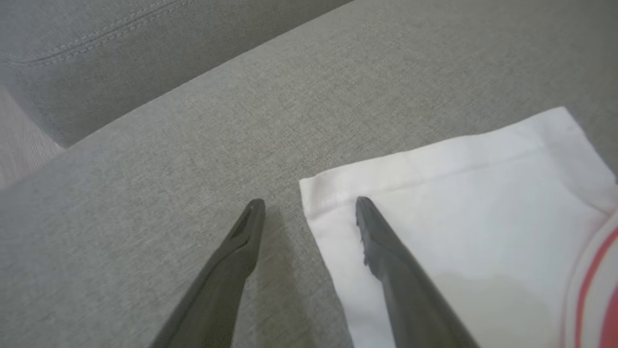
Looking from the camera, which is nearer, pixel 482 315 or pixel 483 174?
pixel 482 315

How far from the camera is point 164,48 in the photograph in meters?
0.223

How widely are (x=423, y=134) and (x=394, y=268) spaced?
7.9 cm

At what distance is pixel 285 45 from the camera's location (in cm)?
15.7

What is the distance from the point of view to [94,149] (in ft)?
0.432

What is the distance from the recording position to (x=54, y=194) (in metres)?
0.119

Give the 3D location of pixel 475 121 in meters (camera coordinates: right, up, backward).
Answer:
(0.088, 0.033, -0.123)

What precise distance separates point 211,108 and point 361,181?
0.094 meters

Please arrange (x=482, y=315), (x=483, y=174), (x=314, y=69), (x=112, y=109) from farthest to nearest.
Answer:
1. (x=112, y=109)
2. (x=314, y=69)
3. (x=483, y=174)
4. (x=482, y=315)

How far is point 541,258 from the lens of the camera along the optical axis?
3.67 inches

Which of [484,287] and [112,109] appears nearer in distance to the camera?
[484,287]

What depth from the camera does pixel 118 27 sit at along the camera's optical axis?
0.200m

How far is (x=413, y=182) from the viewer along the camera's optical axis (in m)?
0.111

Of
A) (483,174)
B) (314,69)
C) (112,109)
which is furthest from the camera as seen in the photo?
(112,109)

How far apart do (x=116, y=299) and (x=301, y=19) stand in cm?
31.2

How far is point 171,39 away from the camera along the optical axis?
0.728ft

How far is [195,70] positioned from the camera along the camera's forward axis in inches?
9.72

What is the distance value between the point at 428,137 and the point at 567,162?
0.067 m

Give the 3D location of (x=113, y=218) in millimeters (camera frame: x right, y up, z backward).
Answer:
(-92, -16, -109)

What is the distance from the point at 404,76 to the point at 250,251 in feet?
0.414

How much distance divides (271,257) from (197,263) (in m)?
0.032

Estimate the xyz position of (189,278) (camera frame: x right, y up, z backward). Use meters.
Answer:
(-0.050, -0.039, -0.098)

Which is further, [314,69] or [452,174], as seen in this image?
[314,69]
